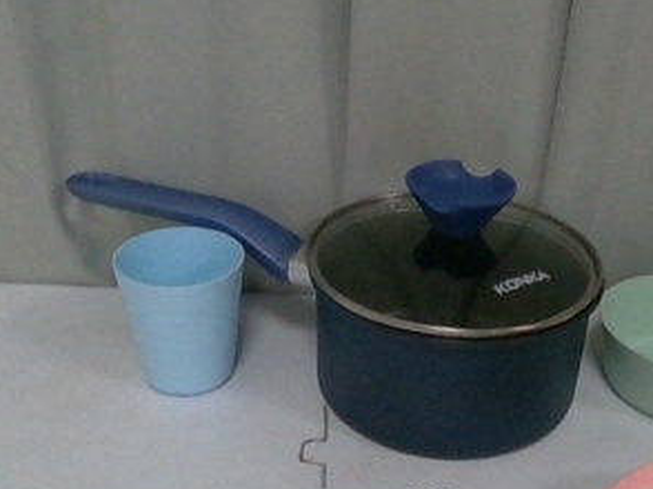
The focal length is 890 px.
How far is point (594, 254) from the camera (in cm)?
52.5
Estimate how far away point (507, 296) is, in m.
0.47
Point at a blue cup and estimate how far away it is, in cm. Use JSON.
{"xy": [198, 358], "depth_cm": 52.9}
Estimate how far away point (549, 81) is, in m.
0.54
